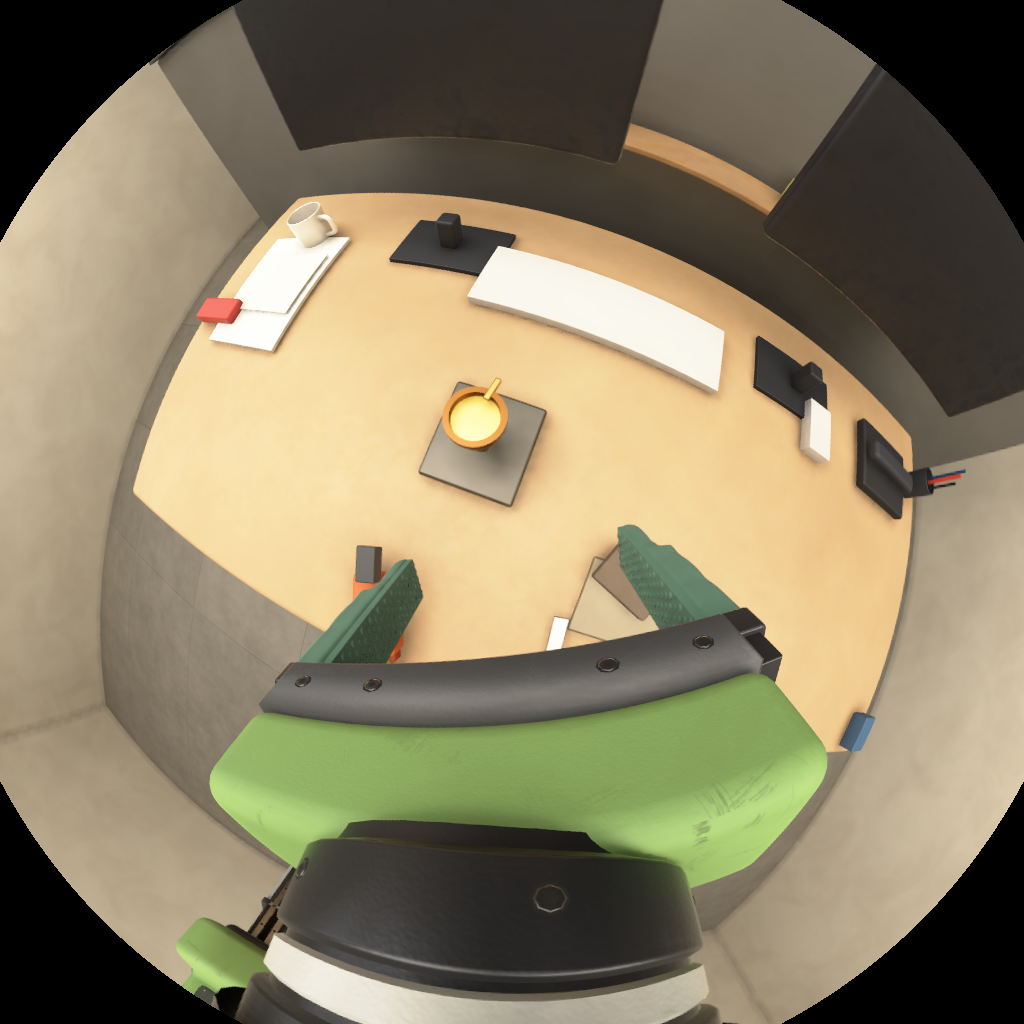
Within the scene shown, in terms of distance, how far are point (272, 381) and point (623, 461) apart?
24.28 inches

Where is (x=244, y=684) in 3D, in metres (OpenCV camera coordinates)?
(-1.236, 0.797, 1.137)

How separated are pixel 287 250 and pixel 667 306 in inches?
32.16

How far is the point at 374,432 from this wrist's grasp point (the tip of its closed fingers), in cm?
39.7

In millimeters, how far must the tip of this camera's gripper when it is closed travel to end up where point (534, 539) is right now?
293

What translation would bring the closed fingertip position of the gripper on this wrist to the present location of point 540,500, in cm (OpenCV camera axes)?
(3.7, -4.4, 29.6)

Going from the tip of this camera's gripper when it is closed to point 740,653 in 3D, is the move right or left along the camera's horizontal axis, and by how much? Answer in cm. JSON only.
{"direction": "right", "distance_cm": 4.2}

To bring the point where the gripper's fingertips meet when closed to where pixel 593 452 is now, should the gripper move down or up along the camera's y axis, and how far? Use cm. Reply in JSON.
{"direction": "up", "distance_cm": 11.4}

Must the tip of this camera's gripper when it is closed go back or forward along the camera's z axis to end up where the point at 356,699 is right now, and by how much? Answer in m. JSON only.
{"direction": "back", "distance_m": 0.122}

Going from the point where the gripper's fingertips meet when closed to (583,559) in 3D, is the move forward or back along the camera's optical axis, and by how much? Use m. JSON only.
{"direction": "forward", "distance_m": 0.289}

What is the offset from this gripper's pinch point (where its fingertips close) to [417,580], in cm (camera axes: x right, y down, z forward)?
(-5.4, 1.0, 0.1)

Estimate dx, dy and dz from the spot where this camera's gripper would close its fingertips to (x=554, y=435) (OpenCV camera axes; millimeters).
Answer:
(59, -138, 306)

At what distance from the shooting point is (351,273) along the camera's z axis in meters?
0.519

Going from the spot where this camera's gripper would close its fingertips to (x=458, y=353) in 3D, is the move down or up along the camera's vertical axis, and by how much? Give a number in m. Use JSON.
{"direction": "up", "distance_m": 0.275}

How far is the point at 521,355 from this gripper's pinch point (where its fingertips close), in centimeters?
41.7

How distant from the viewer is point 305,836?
0.099 ft

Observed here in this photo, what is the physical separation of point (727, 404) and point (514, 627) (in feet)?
1.652

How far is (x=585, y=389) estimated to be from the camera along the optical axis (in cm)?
49.7

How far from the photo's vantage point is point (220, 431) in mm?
487

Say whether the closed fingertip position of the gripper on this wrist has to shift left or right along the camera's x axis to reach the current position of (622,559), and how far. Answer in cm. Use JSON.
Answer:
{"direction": "right", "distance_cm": 5.5}
